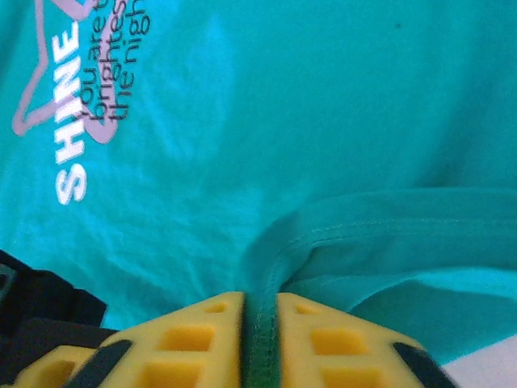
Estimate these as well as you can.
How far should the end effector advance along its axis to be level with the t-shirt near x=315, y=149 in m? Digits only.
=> 0.073
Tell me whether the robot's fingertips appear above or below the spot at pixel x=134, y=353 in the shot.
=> above
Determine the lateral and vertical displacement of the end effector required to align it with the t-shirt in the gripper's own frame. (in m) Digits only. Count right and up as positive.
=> (+0.025, +0.024)
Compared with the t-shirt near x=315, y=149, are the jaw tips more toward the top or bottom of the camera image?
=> bottom
